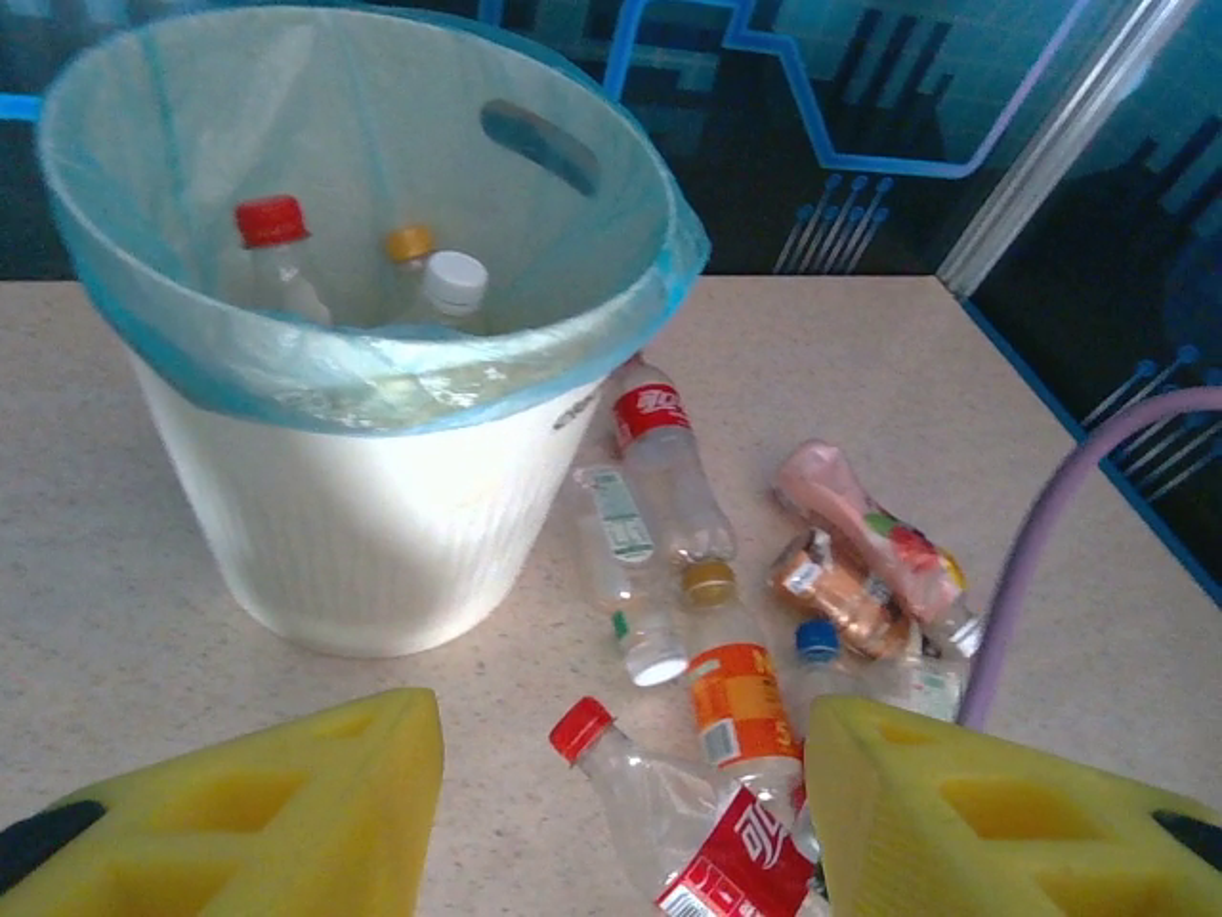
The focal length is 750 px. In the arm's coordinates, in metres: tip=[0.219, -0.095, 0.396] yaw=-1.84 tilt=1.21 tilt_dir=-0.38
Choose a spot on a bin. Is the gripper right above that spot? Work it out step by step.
Bin: at (346, 518)
Where the gripper would land: below the image
Gap right in the image ~ -0.071 m
Gap up in the image ~ 0.164 m
Image right, in the arm's axes = (cos(yaw), sin(yaw)) = (cos(-1.84), sin(-1.84)) = (-0.266, -0.964)
Image up, in the arm's axes = (-sin(yaw), cos(yaw)) = (0.964, -0.266)
Move = gap right * image right + gap up * image up = -0.071 * (-0.266, -0.964) + 0.164 * (0.964, -0.266) = (0.177, 0.025) m
Goal = tip + move = (0.219, -0.095) + (0.177, 0.025) = (0.396, -0.070) m
Distance to move = sqrt(0.177**2 + 0.025**2) = 0.179 m
Lined up (within 0.02 m)? 0.179 >= 0.02, so no
